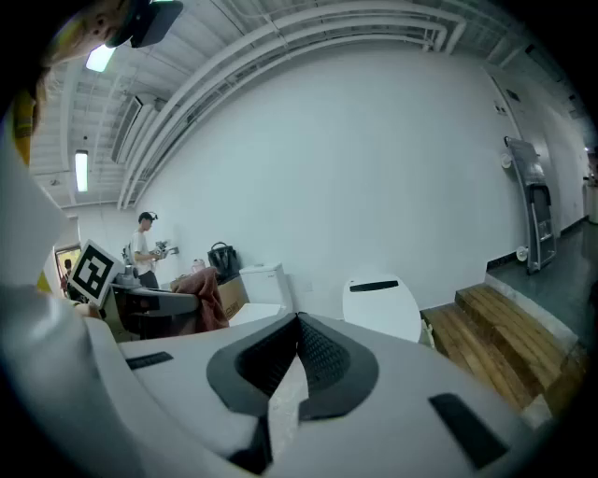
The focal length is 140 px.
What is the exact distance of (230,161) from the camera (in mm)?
1171

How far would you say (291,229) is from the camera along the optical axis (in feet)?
3.65

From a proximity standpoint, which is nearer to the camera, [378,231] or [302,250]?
[378,231]

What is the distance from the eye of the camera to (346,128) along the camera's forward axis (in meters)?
0.85

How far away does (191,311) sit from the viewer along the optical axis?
0.549ft

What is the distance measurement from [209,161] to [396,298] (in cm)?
197.8

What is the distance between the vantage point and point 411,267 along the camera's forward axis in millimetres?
890

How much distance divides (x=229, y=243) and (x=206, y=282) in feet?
4.15

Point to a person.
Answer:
[143,246]

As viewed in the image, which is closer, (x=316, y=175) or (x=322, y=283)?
(x=316, y=175)

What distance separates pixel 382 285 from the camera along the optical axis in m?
0.77

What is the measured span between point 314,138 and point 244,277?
1222mm

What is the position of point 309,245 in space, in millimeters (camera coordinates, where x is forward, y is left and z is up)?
(1094, -81, -23)

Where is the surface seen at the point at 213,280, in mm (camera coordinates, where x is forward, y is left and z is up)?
(206, 140, -63)

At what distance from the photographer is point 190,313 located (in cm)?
16.7

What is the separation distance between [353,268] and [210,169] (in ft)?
5.50

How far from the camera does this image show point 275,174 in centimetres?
106.8

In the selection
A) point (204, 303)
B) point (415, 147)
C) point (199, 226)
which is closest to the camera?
point (204, 303)
